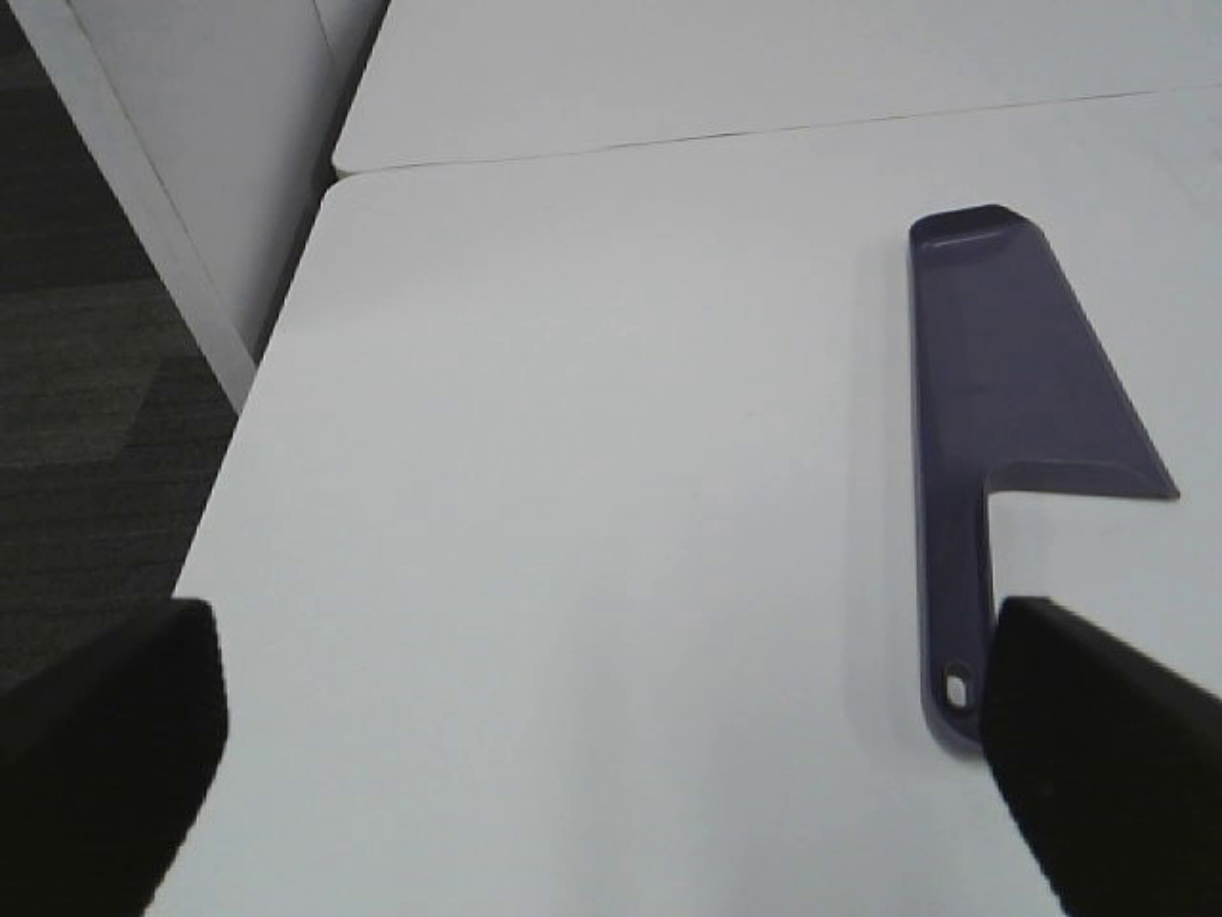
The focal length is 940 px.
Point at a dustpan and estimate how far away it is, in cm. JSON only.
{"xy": [1024, 383], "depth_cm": 49.1}
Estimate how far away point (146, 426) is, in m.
1.58
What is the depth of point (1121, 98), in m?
0.65
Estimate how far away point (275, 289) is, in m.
0.66
